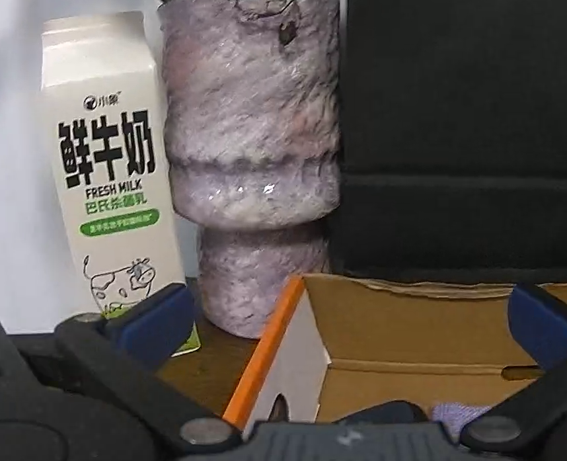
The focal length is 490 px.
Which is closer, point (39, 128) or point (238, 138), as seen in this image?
point (238, 138)

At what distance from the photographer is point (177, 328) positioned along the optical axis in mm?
133

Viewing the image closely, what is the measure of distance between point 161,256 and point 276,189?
3.44 inches

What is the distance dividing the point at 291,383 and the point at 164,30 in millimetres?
226

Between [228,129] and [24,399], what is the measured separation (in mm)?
240

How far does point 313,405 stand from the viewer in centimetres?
27.8

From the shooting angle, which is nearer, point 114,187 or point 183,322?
point 183,322

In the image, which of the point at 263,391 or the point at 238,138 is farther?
the point at 238,138

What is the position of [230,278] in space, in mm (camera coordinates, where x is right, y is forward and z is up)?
(-37, 347, -34)

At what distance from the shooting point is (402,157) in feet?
0.962

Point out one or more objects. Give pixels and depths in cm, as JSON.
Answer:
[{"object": "milk carton", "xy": [111, 154], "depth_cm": 28.1}, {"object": "tall black paper bag", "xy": [525, 82], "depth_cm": 25.9}, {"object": "open cardboard box", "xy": [421, 335], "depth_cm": 29.8}]

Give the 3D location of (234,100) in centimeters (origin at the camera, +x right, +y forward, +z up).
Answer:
(-2.9, 28.2, 7.6)

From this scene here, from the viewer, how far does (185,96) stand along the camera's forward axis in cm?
29.1

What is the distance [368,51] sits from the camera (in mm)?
275

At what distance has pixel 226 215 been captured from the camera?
1.007 ft

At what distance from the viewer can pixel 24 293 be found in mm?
567

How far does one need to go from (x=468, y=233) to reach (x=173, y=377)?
21.7 centimetres

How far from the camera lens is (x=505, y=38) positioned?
253mm
